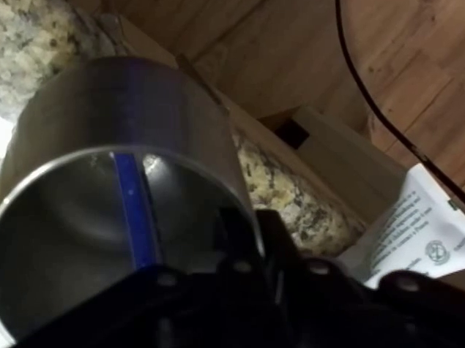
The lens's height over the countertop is 0.243 m.
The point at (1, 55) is 0.000 m above the countertop.
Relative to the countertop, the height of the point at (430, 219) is 0.038 m.
